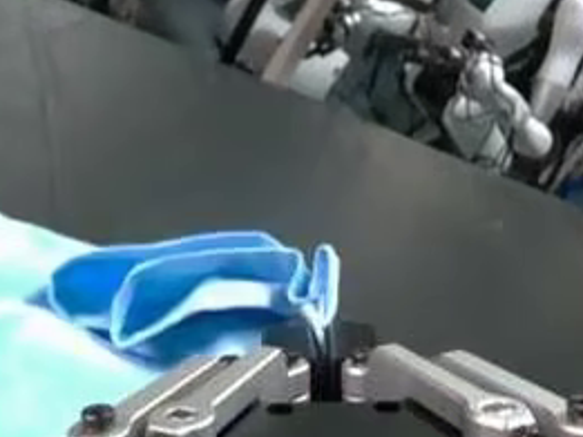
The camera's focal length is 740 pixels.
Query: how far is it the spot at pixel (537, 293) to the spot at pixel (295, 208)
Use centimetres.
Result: Around 23 centimetres.
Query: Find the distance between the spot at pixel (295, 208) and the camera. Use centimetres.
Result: Around 47 centimetres.
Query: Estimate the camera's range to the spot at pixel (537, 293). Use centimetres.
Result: Around 58 centimetres.
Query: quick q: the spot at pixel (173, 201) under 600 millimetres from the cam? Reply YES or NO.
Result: YES.
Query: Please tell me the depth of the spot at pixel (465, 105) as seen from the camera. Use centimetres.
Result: Around 204 centimetres.
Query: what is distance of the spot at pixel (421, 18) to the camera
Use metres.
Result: Around 2.21 metres.
